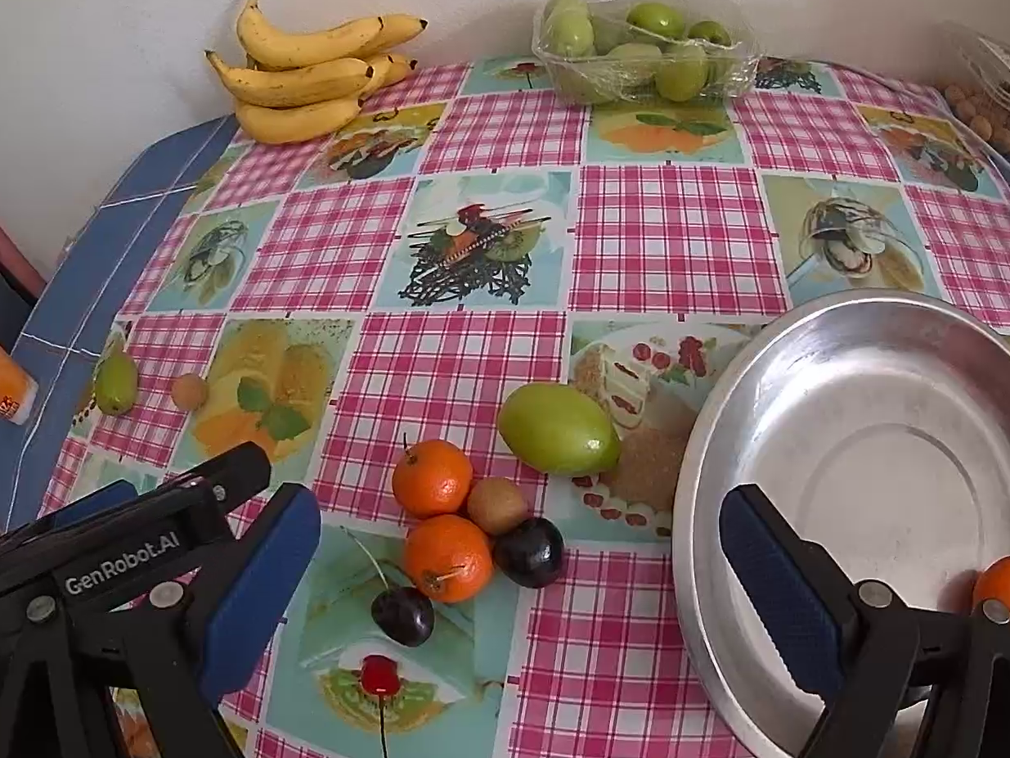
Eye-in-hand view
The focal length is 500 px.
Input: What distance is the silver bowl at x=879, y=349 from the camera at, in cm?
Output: 21.6
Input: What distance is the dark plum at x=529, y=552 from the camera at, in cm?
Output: 19.3
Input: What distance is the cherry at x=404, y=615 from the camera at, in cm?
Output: 18.7
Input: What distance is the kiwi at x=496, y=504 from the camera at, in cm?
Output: 20.7
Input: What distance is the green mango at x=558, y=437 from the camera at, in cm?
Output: 20.7
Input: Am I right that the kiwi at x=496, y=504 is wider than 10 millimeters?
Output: yes
